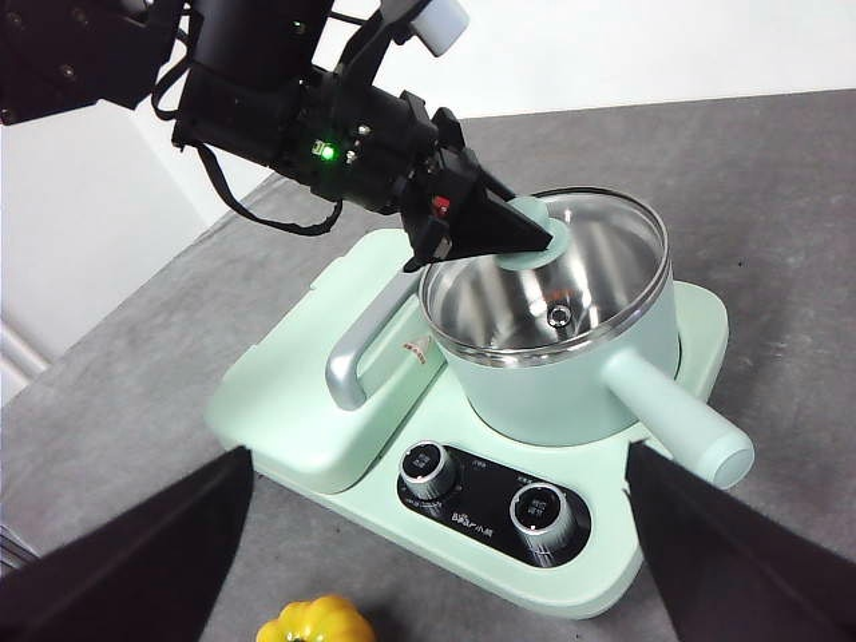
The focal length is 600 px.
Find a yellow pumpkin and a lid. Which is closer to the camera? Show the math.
Yellow pumpkin: at (328, 618), depth ~ 36.1 cm
Lid: at (503, 313), depth ~ 40.1 cm
Compare the depths: 36.1 < 40.1
Answer: yellow pumpkin
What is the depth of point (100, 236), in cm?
142.5
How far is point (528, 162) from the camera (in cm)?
77.3
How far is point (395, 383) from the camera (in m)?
0.441
